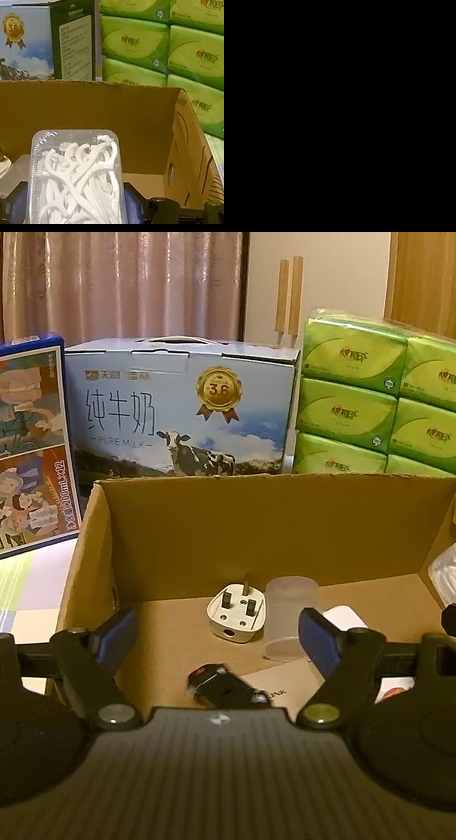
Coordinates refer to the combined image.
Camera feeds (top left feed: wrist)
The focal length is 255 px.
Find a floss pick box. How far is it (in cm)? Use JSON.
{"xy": [76, 194], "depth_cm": 12.1}
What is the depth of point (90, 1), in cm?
37.8
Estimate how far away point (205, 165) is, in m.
0.16
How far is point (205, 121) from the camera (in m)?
0.37
